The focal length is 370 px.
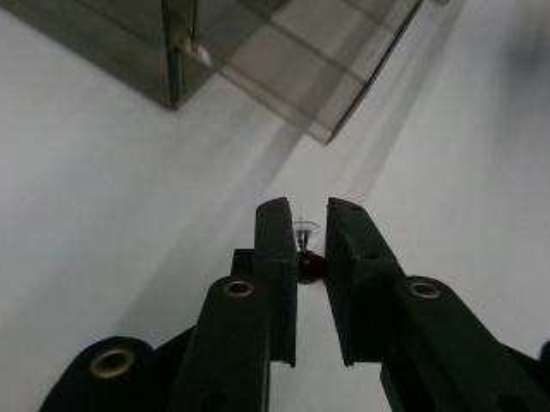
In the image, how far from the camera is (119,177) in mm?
155

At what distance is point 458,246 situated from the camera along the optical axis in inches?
6.83

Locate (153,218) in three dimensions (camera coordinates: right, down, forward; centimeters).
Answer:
(-4.9, 0.5, 15.1)

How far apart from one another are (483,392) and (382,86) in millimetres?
187

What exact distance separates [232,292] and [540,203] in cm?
19.3

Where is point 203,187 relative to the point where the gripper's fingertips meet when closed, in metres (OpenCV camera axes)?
(-0.040, -0.015, 0.047)

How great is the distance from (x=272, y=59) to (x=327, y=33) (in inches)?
4.27

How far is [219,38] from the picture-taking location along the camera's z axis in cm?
13.2

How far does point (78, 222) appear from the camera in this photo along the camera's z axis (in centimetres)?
14.4

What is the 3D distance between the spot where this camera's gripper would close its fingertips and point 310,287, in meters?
0.043

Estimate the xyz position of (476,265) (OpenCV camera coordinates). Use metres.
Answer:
(0.093, 0.027, 0.171)

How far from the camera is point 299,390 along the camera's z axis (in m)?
0.135

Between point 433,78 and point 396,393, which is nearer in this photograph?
point 396,393

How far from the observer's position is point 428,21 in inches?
9.48

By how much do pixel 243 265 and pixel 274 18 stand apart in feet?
0.568

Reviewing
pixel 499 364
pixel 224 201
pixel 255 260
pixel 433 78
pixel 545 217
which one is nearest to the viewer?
pixel 499 364

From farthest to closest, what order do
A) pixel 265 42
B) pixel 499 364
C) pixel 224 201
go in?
pixel 224 201 → pixel 265 42 → pixel 499 364

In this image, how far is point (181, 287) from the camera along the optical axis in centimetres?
14.2

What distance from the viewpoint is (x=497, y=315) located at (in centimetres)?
16.3

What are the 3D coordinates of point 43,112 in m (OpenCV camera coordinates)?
(-0.100, -0.041, 0.161)

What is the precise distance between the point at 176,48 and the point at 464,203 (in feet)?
0.494

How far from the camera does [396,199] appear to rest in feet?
0.582

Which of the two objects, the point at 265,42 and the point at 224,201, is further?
the point at 224,201

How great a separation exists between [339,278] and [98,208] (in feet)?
0.349

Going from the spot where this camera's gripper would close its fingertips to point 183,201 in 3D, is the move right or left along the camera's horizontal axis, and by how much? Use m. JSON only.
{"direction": "left", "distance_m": 0.048}

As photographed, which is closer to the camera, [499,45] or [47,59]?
[47,59]

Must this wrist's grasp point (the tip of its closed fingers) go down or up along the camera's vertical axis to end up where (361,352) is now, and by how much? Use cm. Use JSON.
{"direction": "down", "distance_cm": 2.4}
